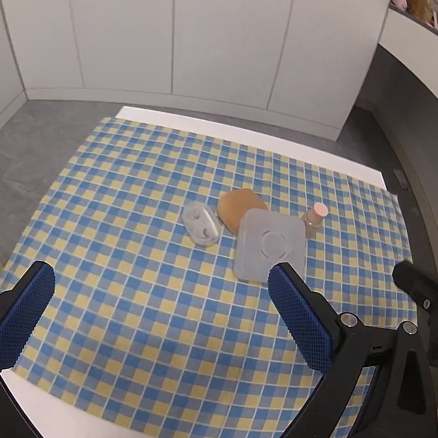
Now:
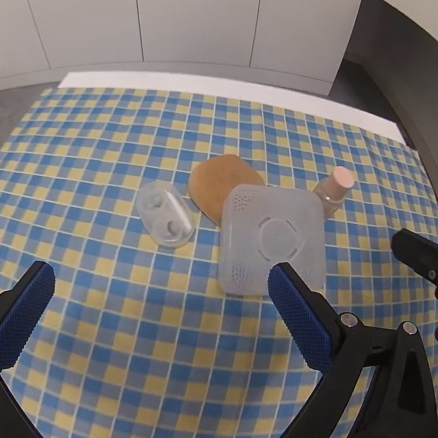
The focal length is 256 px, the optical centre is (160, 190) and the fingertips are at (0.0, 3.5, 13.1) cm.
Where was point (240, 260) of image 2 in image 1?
[248, 256]
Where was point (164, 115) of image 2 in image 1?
[202, 154]
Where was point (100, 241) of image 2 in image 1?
[155, 238]
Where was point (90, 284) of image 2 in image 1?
[146, 265]
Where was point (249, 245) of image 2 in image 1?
[255, 246]
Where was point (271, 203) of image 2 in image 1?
[271, 222]
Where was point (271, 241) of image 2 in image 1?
[269, 246]
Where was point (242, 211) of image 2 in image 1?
[252, 224]
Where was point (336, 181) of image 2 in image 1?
[315, 211]
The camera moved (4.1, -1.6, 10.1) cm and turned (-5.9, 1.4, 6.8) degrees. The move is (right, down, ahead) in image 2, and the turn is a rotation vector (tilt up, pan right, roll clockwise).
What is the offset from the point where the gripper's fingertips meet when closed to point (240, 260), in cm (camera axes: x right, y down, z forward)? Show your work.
Same point in image 1: (248, 256)
Lens distortion: small
Corrected for the turn = (248, 256) rotated by (5.9, -1.4, -6.8) degrees = (245, 218)
Disparity in y = 218 - 260 = -42 px
Pixels from centre = 218 - 190 = 28 px
Depth = (focal length × move down - pixels from centre × move ahead) / disparity = (256 × (-1.6) - 28 × 10.1) / (-42) = (-409.6 - 282.8) / (-42) = -692.4 / (-42) = 16.5 cm
Right of the camera ≈ 5.5 cm
Down from the camera ≈ 4.8 cm
From the fingertips = (right, down, depth) - fingertips = (5.5, 4.8, 16.5) - (0.0, 3.5, 13.1) = (5.5, 1.3, 3.4) cm
Between the fingers? no
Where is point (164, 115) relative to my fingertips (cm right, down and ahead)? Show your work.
Same point in image 1: (202, 154)
Lens distortion: small
Corrected for the turn = (202, 154) rotated by (5.9, -1.4, -6.8) degrees = (190, 122)
Disparity in x = 190 - 164 = 26 px
Pixels from centre = 190 - 160 = 30 px
Depth = (focal length × move right - pixels from centre × move ahead) / disparity = (256 × 4.1 - 30 × 10.1) / 26 = (1049.6 - 303) / 26 = 746.6 / 26 = 28.7 cm
Right of the camera ≈ 0.5 cm
Down from the camera ≈ -8.7 cm
From the fingertips = (right, down, depth) - fingertips = (0.5, -8.7, 28.7) - (0.0, 3.5, 13.1) = (0.5, -12.2, 15.6) cm
Between the fingers? no
